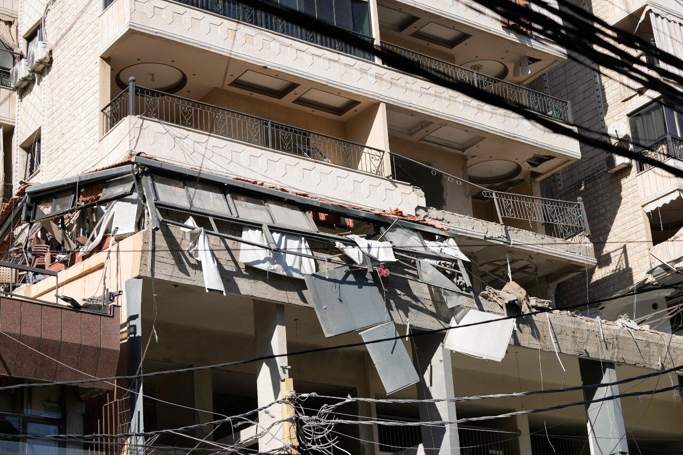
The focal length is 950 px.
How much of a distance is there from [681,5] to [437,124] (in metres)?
9.92

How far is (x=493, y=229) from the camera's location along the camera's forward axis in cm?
2456

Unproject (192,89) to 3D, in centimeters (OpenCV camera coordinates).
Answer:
(-364, -338, 2312)

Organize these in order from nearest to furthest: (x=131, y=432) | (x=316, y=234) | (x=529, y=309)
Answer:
(x=131, y=432) < (x=316, y=234) < (x=529, y=309)

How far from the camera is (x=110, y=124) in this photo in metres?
21.0

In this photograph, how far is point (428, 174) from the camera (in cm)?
2750

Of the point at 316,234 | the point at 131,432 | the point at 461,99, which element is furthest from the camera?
the point at 461,99

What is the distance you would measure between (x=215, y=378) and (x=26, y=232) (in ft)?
17.5

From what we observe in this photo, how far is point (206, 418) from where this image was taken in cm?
1950

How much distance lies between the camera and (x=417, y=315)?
763 inches

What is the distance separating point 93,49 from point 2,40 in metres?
7.35

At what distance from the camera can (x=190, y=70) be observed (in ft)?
73.0

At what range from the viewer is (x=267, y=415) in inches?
658

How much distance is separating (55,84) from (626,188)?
17.2 meters

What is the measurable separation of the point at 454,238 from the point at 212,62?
23.2ft

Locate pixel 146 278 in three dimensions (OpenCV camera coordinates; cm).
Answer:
(-324, 84, 1572)

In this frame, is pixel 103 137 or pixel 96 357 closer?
pixel 96 357

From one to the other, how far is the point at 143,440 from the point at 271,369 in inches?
114

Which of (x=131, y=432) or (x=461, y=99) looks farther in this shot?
(x=461, y=99)

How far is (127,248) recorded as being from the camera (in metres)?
16.0

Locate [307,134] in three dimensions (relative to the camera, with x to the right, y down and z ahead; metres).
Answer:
(-0.87, -2.37, 24.20)

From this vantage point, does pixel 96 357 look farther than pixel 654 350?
No

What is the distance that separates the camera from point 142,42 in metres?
21.1
